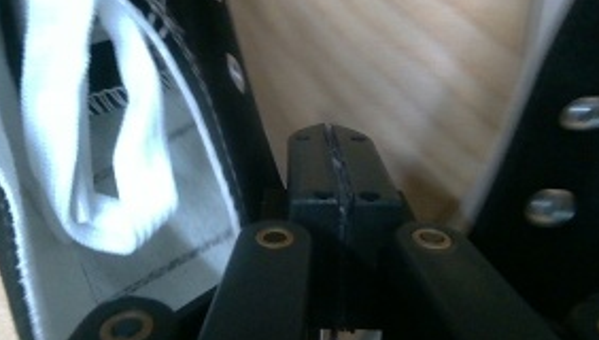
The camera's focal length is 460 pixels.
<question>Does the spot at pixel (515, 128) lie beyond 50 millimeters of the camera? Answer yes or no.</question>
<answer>Yes.</answer>
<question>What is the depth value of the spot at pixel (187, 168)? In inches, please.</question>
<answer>It's about 4.8 inches away.</answer>
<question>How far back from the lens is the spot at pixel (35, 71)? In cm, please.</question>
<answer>Looks like 9.4 centimeters.</answer>
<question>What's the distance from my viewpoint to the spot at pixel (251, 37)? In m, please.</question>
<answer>Around 0.139 meters.</answer>
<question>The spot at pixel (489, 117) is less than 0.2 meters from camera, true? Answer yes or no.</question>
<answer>Yes.</answer>
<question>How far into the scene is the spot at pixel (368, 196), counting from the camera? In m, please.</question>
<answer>The camera is 0.084 meters from the spot at pixel (368, 196).</answer>
